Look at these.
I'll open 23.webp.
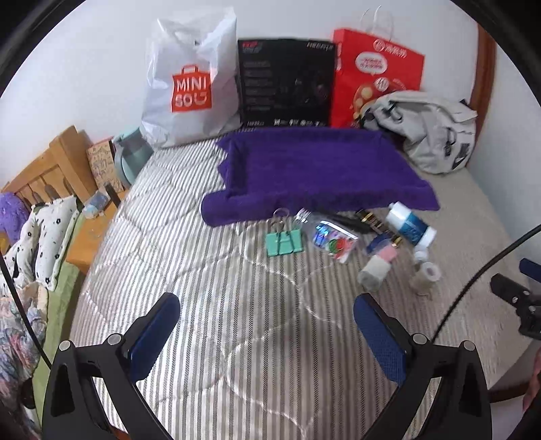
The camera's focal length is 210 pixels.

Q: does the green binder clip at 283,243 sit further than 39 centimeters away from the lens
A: no
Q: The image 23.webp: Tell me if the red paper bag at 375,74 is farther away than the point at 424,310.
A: yes
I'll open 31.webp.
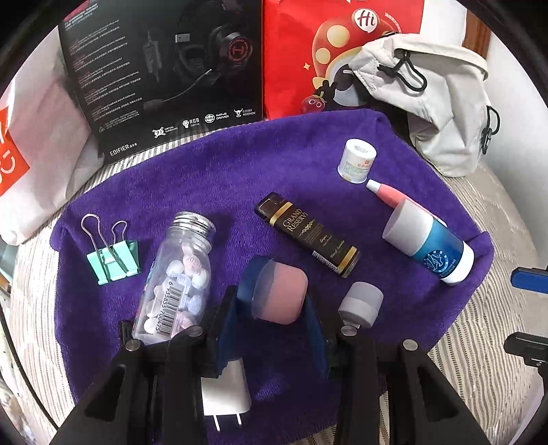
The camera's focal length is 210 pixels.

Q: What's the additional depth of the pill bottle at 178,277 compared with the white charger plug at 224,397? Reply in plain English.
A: 2.5 centimeters behind.
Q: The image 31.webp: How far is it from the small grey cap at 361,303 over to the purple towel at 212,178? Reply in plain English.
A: It comes to 14.9 centimeters.
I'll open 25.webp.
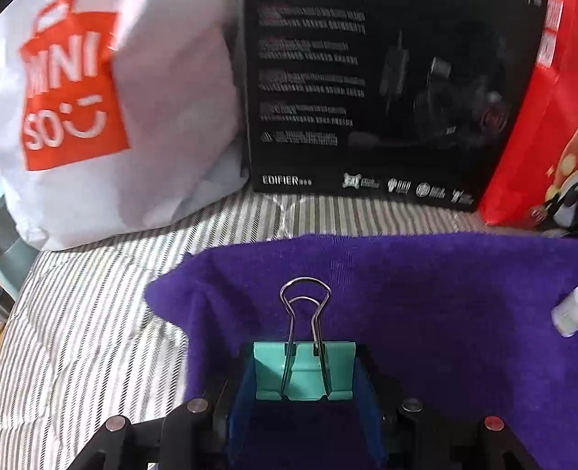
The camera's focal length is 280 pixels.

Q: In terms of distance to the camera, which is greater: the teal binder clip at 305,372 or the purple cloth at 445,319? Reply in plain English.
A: The purple cloth is the more distant one.
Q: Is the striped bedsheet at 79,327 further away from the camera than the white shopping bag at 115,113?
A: yes
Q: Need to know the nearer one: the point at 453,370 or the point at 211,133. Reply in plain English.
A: The point at 453,370 is nearer the lens.
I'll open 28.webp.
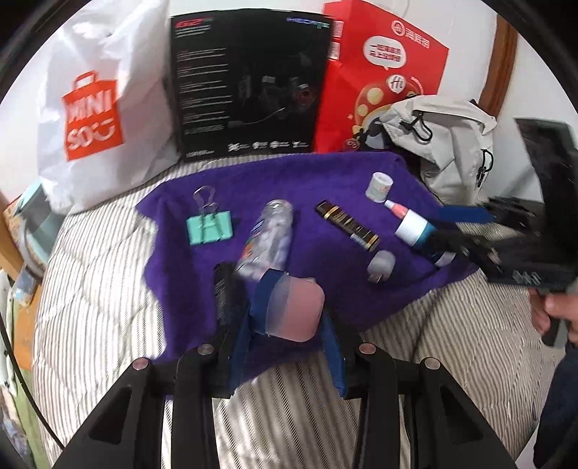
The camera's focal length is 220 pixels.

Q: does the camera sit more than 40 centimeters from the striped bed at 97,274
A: no
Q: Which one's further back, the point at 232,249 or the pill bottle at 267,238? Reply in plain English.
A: The point at 232,249 is more distant.
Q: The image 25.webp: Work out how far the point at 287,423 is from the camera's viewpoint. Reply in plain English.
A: 11.0 centimeters or so.
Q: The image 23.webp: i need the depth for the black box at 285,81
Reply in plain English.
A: Approximately 36.5 centimeters.
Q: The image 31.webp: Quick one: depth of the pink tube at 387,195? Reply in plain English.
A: Close to 16.0 centimeters.
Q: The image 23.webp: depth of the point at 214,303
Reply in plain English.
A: I'd say 21.3 centimeters.
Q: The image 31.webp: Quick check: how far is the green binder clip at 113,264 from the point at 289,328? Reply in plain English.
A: Estimated: 13.0 centimeters.
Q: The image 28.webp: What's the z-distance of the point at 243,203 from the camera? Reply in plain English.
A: The point at 243,203 sits about 24.9 centimeters away.
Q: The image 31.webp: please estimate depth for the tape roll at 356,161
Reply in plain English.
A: The tape roll at 356,161 sits about 15.8 centimeters away.
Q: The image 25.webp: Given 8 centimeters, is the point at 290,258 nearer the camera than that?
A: no
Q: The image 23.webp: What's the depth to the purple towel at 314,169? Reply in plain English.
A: Roughly 34.5 centimeters from the viewpoint.
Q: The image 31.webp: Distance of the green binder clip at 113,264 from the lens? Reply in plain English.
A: I'd estimate 12.1 centimeters.
